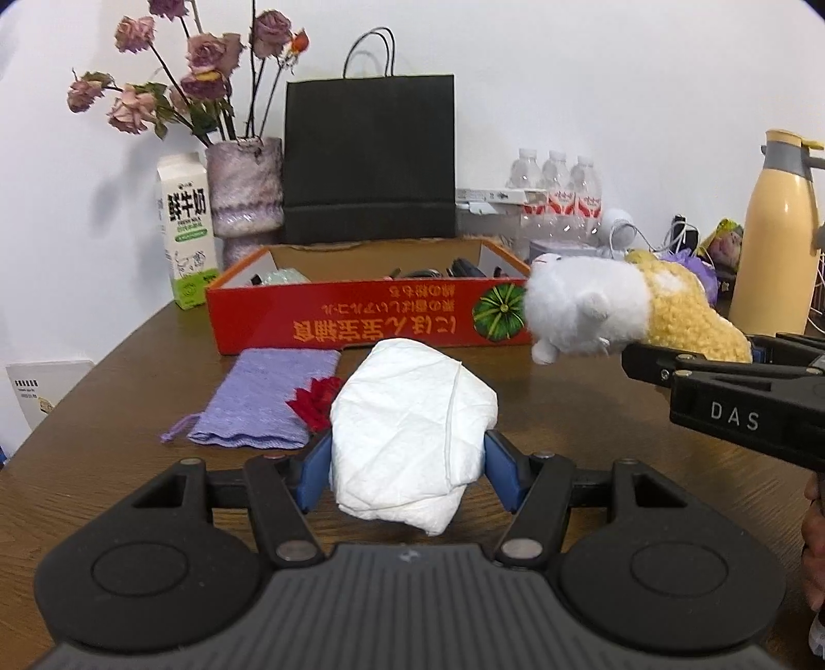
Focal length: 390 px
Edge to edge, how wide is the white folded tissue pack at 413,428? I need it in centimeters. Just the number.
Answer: 6.5
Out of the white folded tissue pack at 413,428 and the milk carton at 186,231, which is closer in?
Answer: white folded tissue pack
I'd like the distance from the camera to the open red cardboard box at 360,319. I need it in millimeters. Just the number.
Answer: 358
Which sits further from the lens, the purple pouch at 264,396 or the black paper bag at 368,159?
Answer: black paper bag
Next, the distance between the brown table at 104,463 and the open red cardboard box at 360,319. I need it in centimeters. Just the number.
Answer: 26.0
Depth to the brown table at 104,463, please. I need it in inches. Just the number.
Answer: 8.2
